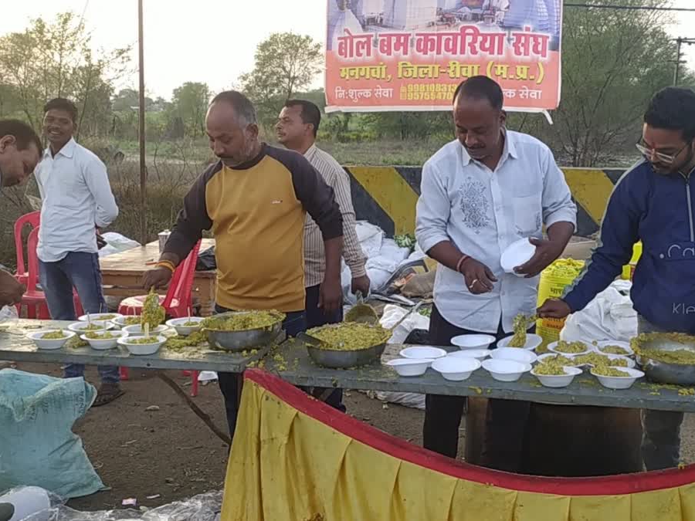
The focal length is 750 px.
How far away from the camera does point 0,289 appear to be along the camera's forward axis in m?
3.15

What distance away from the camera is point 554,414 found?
3181 mm

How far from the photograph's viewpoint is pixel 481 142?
2.93 m

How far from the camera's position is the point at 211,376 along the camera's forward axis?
17.9ft

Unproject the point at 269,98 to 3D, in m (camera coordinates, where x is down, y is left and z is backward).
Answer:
(-3.54, 1.70, -16.46)

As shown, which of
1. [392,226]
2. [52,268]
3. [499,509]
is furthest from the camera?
[392,226]

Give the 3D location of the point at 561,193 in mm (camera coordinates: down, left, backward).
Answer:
(-287, -910, -3151)

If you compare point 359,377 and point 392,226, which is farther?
point 392,226

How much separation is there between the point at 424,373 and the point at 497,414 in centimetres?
63

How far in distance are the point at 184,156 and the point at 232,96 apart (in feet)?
28.4

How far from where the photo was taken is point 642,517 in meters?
2.22

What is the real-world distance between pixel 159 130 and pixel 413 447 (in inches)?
519

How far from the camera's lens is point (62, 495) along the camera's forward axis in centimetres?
365

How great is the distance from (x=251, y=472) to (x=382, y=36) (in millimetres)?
4867

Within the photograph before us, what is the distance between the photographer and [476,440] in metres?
3.49

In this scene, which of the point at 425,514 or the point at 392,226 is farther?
the point at 392,226

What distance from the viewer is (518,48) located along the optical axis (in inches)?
251

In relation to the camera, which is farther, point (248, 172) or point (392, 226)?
point (392, 226)

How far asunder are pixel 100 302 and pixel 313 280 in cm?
167

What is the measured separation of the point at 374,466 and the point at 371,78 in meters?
4.87

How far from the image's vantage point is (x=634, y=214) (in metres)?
2.88

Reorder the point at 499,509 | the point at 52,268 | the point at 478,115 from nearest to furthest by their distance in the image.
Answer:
the point at 499,509
the point at 478,115
the point at 52,268

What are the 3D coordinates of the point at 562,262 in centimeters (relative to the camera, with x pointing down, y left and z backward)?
(2, -148, -508)
